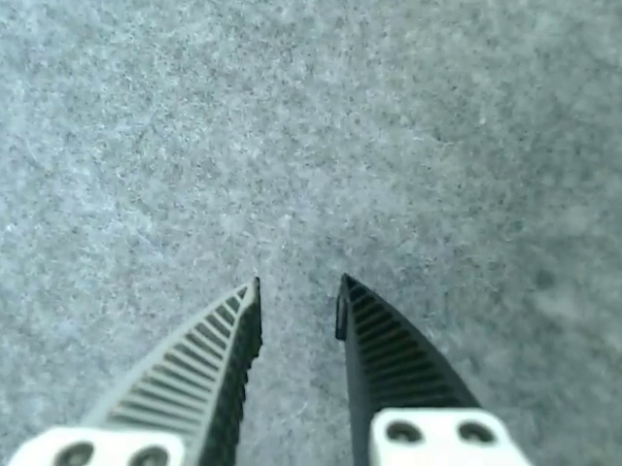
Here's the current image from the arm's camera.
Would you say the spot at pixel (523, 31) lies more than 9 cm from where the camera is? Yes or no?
Yes

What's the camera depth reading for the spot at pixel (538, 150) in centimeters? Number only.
14.9

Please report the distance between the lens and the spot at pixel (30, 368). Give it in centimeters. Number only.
15.2

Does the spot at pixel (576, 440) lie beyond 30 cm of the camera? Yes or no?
No

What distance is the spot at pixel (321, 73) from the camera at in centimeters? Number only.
15.0

